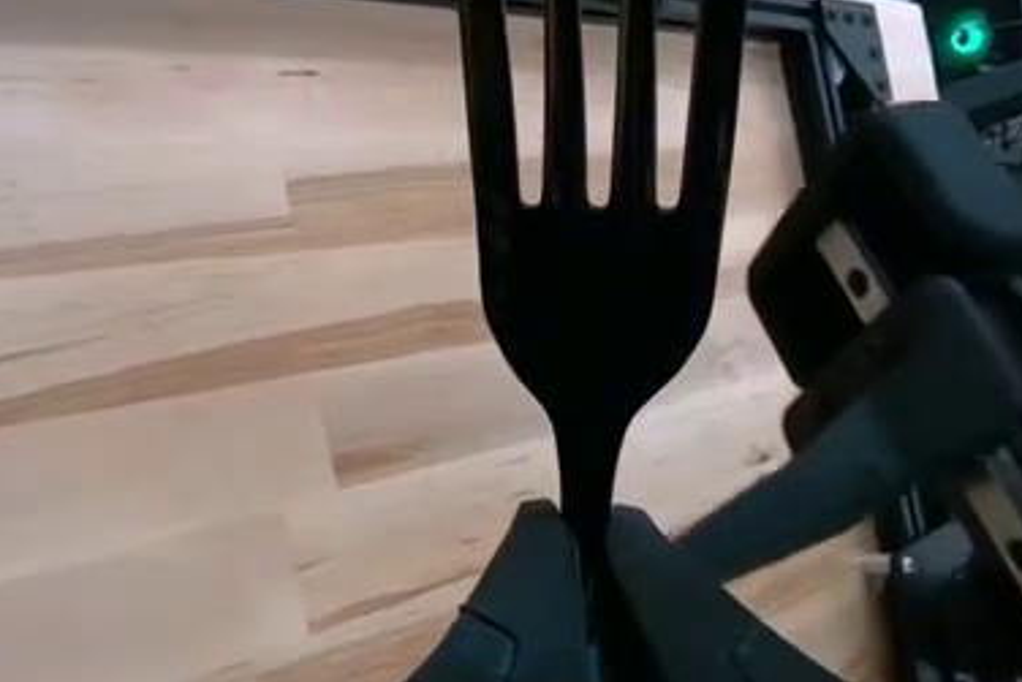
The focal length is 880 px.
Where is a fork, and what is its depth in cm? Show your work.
Pixel: (599, 273)
Opposite edges: (479, 239), (718, 239)
Span in the image = 718 - 479 = 239 px
Physical span ≈ 2.5 cm
Distance from the camera = focal length · physical span / span in the image = 880 · 2.5 / 239 = 9.2 cm
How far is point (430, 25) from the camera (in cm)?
36.4
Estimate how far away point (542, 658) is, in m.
0.07
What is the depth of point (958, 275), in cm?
15.8
